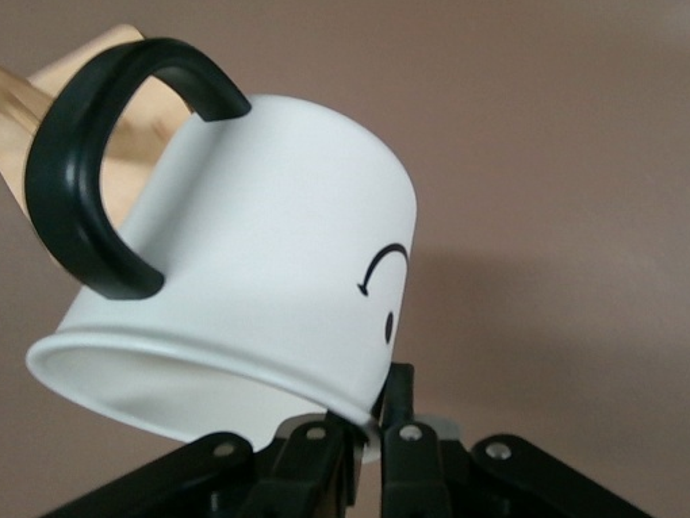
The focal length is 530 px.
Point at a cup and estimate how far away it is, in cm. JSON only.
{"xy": [237, 309], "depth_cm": 11.6}
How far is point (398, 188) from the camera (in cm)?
15.9
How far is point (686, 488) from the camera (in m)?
0.435
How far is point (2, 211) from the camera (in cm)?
44.4
